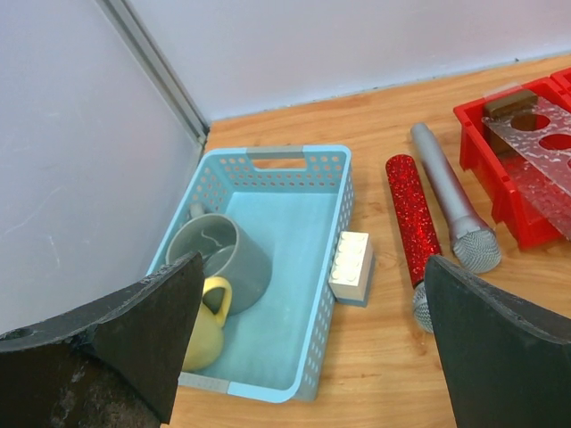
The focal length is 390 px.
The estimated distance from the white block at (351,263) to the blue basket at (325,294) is 43 millimetres.
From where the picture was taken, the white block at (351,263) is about 398 millimetres away.
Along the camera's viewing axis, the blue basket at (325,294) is 397 millimetres out.
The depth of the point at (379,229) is 482 millimetres.
